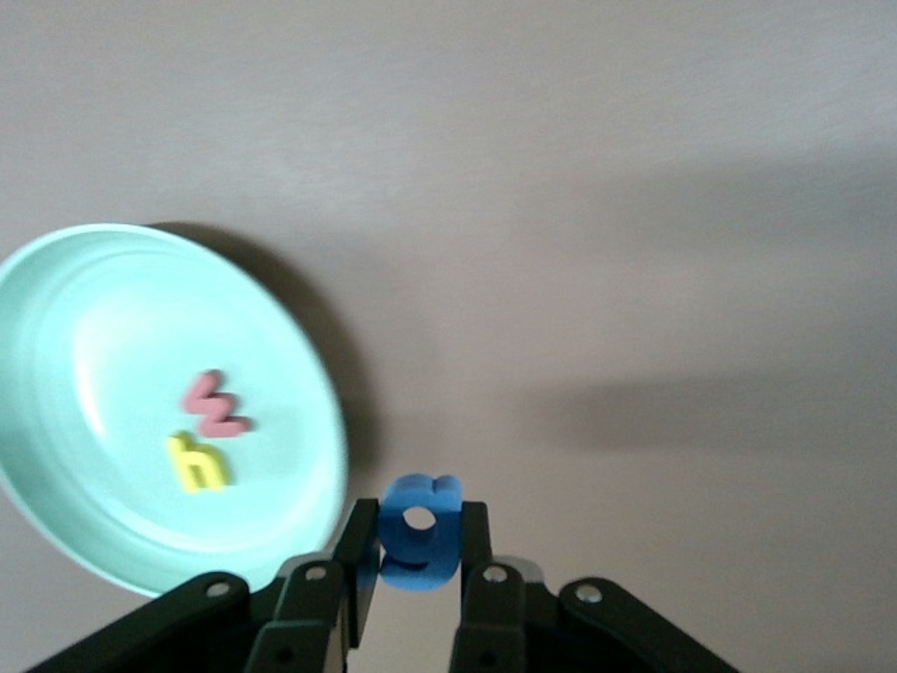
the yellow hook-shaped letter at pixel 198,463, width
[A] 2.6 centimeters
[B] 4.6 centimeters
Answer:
[A]
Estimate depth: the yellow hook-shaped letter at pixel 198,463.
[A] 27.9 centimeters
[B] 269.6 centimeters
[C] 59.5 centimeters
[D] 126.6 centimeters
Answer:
[A]
